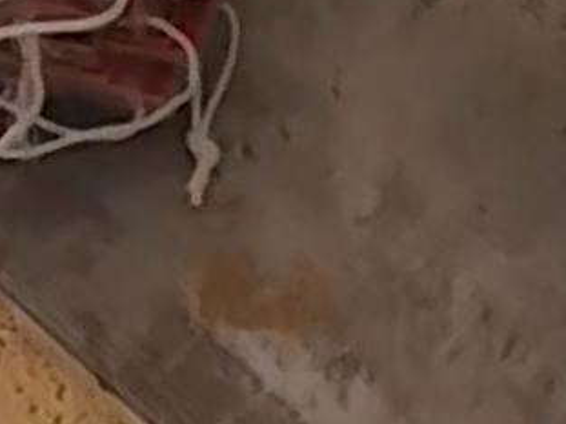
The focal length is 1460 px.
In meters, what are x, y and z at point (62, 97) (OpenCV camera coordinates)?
(-0.066, -0.034, 0.436)

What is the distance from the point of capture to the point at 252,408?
417mm

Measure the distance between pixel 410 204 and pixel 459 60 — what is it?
62mm

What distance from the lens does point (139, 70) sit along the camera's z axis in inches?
17.31

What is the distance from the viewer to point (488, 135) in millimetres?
476

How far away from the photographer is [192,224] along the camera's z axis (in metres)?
0.449

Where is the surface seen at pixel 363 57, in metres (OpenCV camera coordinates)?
(0.026, -0.051, 0.490)

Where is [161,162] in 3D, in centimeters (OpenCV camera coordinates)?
(-3.8, -1.5, 45.8)

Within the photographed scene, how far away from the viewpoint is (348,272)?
0.446m

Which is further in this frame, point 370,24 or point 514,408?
point 370,24

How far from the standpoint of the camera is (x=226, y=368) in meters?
0.423

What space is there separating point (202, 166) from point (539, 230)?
107mm

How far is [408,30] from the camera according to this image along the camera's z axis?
0.501 metres

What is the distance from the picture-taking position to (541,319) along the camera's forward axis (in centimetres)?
44.0

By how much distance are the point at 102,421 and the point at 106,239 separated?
0.059 metres

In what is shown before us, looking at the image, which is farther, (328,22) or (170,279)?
(328,22)

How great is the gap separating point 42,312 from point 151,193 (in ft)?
0.169

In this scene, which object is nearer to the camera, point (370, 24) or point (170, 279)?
point (170, 279)

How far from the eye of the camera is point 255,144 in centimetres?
46.5

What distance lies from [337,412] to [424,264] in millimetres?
58

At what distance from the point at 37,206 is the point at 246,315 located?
0.243ft
